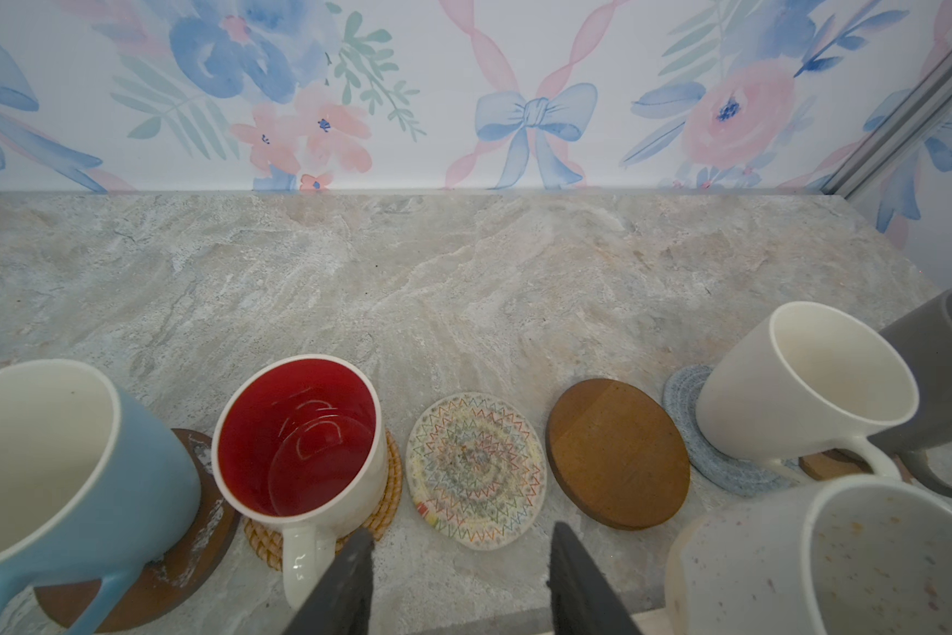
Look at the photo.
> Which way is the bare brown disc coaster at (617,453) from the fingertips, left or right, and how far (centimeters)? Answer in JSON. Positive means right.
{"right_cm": 12.6}
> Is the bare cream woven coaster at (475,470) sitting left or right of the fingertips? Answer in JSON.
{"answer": "right"}
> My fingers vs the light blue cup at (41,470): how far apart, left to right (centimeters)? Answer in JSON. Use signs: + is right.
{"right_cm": -21.6}
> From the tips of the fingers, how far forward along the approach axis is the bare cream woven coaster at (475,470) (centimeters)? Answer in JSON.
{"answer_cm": 13.8}
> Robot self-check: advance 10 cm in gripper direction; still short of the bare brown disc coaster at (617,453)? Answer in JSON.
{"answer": true}
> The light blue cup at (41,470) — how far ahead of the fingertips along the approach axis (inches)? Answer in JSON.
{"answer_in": 3.3}
